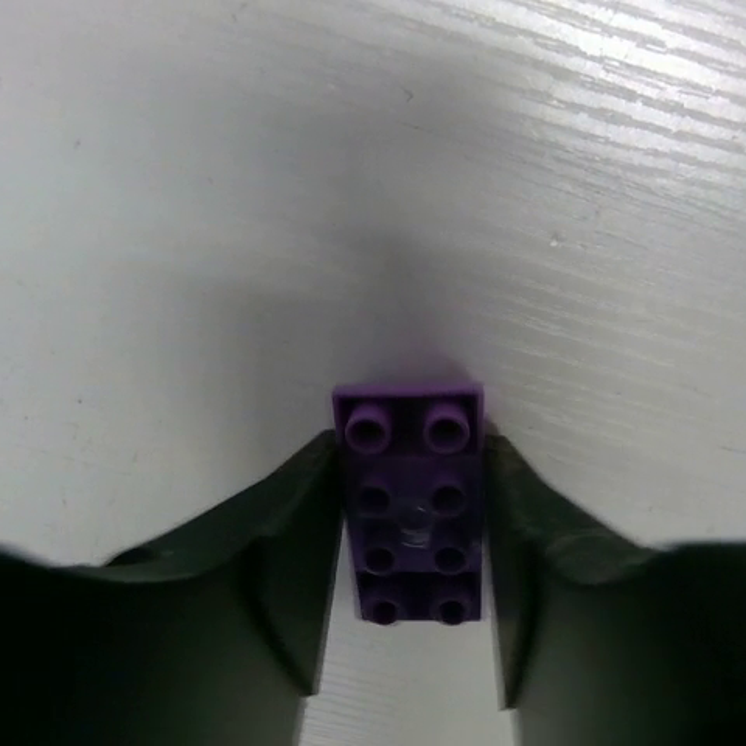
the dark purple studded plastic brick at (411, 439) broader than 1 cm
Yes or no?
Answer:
yes
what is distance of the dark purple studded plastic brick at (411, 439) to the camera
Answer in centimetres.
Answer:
13.1 cm
